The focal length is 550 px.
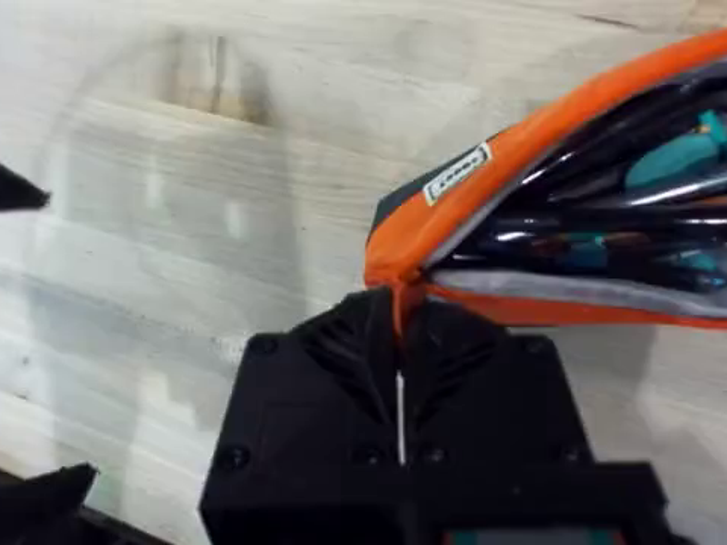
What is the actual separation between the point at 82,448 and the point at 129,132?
222 mm

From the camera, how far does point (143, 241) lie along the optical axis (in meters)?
0.37

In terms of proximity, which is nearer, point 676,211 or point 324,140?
point 676,211

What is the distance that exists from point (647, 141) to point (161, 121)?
0.922 feet

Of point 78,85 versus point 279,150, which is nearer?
point 279,150

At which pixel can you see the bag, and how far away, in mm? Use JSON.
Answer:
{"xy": [617, 197], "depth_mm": 245}

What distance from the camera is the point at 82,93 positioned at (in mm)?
371

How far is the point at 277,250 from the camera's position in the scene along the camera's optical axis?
0.34 meters

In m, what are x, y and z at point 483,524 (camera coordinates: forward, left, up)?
(0.098, -0.021, -0.045)

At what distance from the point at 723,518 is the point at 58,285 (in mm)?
429

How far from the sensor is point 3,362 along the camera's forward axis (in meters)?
0.41

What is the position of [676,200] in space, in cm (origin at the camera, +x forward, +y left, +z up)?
(23.6, -13.8, 3.2)

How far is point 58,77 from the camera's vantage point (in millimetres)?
375

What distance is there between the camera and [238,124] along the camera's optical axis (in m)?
0.34

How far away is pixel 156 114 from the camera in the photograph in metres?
0.36

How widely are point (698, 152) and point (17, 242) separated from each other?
0.42 metres

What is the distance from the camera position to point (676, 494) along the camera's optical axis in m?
0.28
